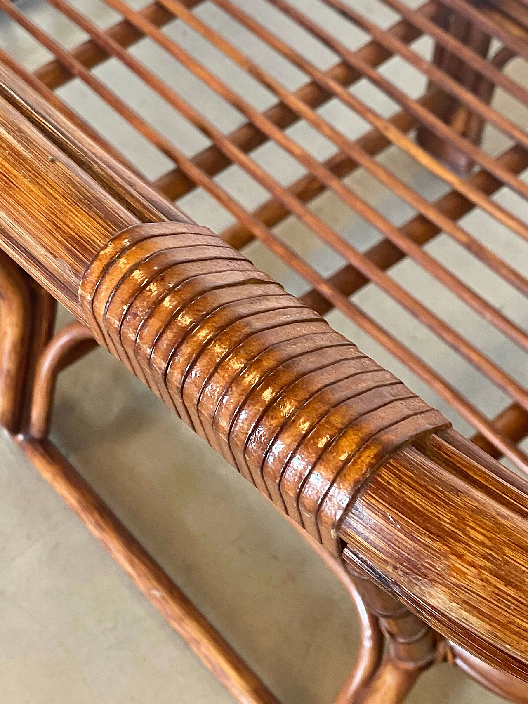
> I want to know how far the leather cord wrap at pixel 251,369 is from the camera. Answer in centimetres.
29.6cm from the camera.
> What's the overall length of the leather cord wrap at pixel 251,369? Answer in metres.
Roughly 0.090m.
